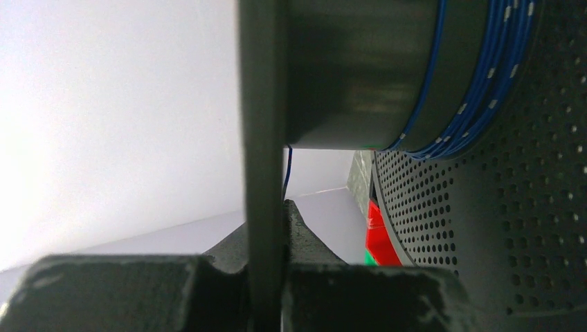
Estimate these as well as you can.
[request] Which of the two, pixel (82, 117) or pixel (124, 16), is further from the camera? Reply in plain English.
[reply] That's pixel (82, 117).
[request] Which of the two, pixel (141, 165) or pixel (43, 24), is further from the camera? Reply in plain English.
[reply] That's pixel (141, 165).
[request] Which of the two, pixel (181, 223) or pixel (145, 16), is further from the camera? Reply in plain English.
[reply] That's pixel (181, 223).
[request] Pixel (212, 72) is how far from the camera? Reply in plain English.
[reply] About 50.7 centimetres from the camera.
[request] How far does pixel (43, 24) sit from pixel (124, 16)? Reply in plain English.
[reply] Best guess: 10.2 centimetres.
